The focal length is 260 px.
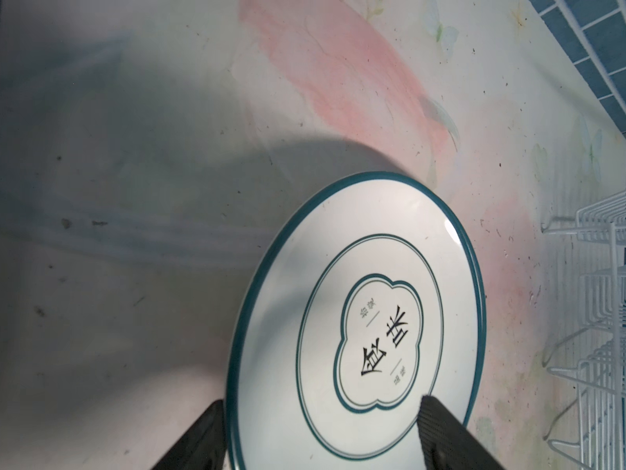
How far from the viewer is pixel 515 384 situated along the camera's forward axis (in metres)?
0.249

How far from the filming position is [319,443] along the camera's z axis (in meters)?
0.130

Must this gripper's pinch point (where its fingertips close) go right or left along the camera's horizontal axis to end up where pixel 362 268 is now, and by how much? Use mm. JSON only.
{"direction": "right", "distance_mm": 26}

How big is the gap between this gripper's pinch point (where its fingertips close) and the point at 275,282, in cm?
5.4

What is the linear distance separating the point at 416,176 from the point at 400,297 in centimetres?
8.3

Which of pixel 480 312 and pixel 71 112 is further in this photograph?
pixel 480 312

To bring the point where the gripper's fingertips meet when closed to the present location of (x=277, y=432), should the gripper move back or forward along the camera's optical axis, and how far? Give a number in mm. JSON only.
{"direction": "forward", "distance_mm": 28}

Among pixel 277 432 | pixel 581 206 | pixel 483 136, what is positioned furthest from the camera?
pixel 581 206

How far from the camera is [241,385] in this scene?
11.1 cm

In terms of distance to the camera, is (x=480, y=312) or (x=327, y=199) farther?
(x=480, y=312)

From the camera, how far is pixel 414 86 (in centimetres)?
19.5

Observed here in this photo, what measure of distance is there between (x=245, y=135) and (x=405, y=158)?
4.39 inches

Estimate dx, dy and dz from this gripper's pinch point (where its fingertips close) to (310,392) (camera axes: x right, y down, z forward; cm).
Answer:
(-0.4, 1.8, 4.1)

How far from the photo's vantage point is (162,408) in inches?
4.13

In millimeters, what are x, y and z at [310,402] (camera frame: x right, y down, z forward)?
(-1, 81, 130)

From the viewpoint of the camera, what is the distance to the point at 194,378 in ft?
0.365

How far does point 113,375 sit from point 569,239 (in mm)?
478

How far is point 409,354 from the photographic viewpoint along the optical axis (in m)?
0.169

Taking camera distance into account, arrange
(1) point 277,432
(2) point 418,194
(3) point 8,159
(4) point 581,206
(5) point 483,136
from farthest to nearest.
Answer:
1. (4) point 581,206
2. (5) point 483,136
3. (2) point 418,194
4. (1) point 277,432
5. (3) point 8,159

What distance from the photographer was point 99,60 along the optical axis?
106mm

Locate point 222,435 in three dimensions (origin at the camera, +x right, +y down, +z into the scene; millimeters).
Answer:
(-28, 58, 79)

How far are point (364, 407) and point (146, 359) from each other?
11.8 cm

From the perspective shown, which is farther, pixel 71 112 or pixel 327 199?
pixel 327 199

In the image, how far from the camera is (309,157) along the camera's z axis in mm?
147

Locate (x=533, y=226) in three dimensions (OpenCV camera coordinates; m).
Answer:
(0.245, -0.008, 0.283)

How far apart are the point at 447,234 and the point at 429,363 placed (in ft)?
0.281

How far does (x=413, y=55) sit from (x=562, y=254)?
30.9 cm
